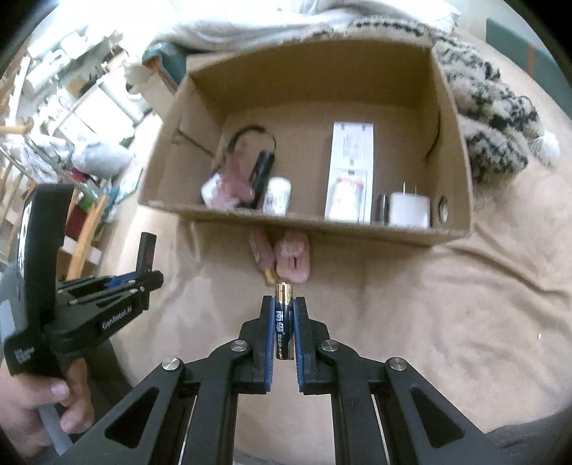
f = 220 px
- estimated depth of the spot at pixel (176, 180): 9 inches
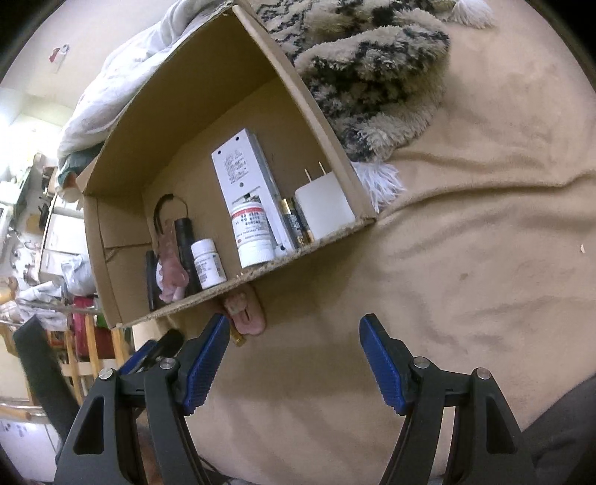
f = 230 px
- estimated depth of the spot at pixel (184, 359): 3 inches
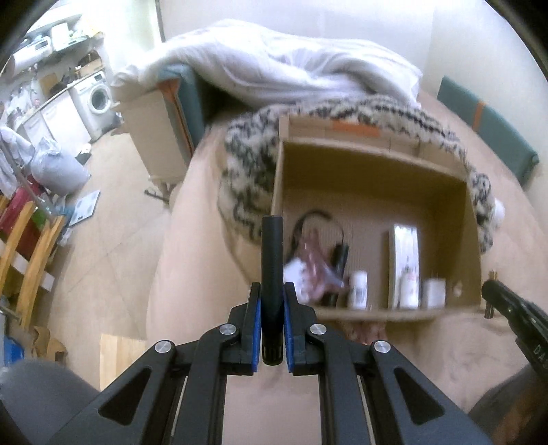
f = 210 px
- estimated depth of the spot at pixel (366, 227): 12 inches
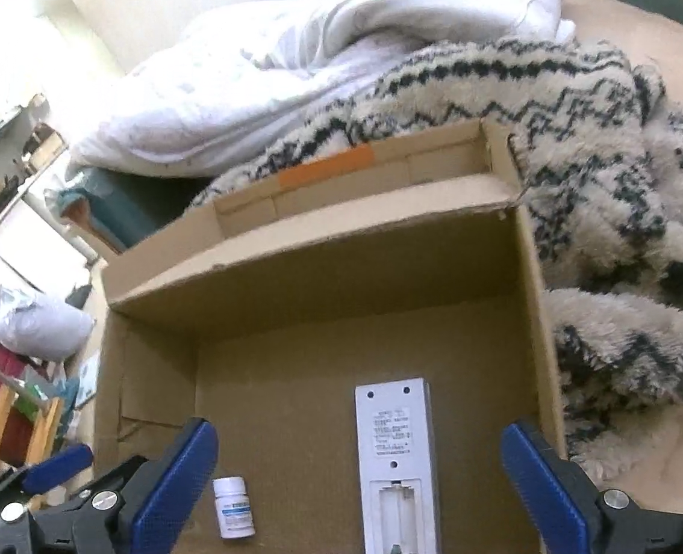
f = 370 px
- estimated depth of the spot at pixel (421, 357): 9 inches
